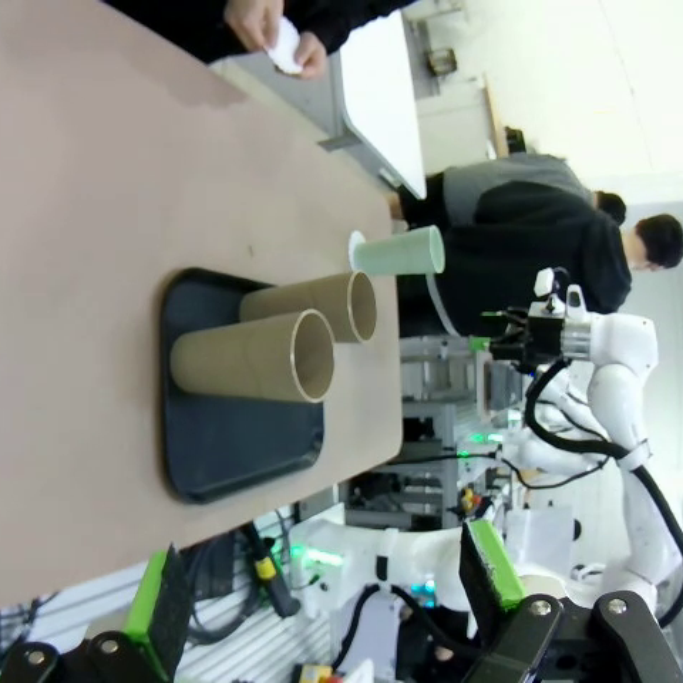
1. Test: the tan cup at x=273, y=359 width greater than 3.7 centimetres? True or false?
true
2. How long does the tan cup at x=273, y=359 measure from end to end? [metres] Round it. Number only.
0.17
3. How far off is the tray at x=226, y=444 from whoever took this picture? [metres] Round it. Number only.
0.61
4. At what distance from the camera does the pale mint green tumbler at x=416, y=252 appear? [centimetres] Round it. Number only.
90
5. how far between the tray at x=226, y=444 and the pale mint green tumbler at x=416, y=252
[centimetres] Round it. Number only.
50
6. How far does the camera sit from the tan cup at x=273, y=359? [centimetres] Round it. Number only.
46
